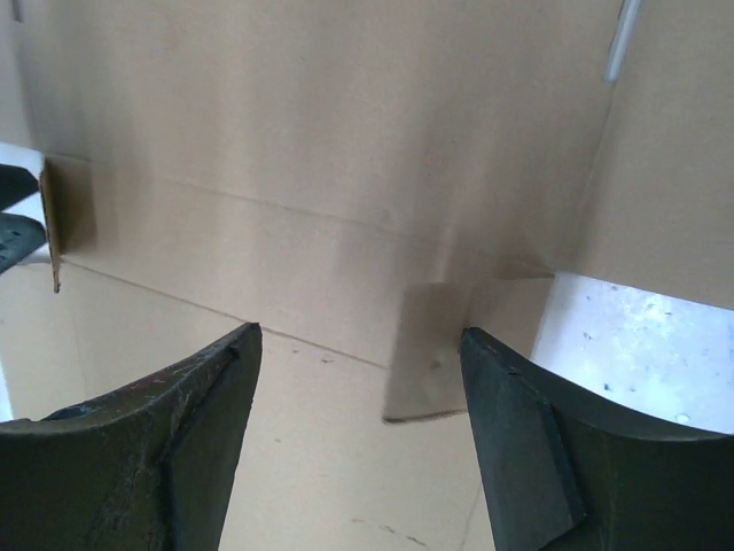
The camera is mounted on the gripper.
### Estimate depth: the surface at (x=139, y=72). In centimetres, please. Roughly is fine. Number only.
20

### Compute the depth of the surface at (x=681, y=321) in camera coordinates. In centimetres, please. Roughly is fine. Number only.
15

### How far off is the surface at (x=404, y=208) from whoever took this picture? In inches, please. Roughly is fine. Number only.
7

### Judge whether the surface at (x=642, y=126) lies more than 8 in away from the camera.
No

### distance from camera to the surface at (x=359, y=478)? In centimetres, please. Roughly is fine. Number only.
23

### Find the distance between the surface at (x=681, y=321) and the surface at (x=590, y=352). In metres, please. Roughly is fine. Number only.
0.03

